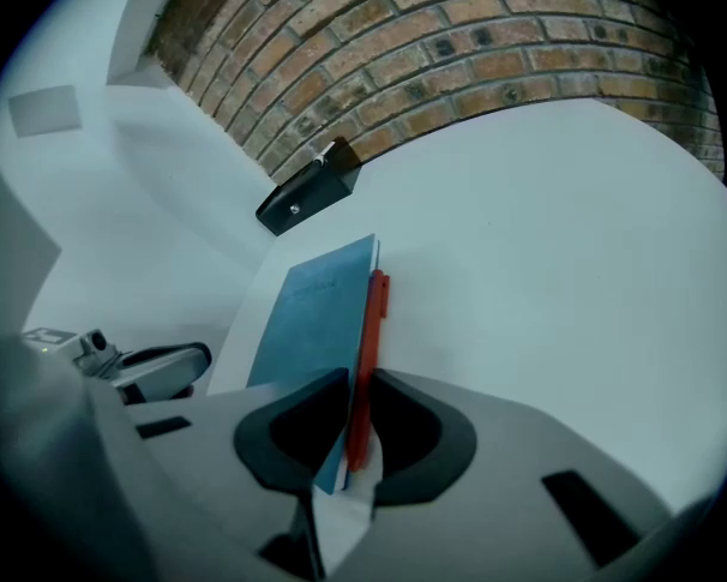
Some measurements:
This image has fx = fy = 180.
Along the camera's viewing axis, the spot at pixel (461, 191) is 16.0 centimetres out.
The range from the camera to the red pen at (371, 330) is 13.0 centimetres.
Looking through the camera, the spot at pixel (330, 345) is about 14.2 centimetres away.
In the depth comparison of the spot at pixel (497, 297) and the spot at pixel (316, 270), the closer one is the spot at pixel (497, 297).
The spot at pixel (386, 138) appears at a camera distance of 31.5 centimetres.
